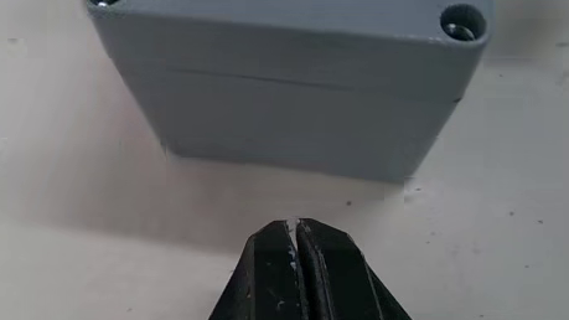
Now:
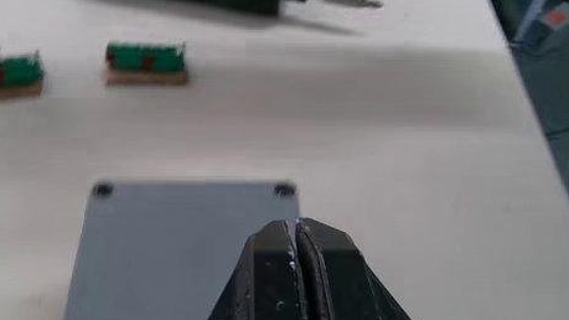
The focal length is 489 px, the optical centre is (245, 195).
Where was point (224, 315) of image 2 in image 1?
on the gripper
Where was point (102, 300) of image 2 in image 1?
out of view
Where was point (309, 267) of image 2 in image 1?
on the gripper
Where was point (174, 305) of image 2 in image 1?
out of view
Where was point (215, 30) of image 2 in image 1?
out of view
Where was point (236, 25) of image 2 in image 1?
out of view
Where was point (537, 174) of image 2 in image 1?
out of view
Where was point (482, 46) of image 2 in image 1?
out of view
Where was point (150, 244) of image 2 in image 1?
out of view
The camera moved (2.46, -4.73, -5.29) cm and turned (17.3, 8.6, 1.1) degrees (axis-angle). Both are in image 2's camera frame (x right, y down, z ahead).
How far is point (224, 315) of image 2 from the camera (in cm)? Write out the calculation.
Match in image 1: it moves with the camera, so can't triangulate
Depth: about 6.9 cm
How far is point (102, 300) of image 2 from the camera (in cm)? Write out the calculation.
Match in image 1: out of view, so can't triangulate
Depth: about 14.9 cm
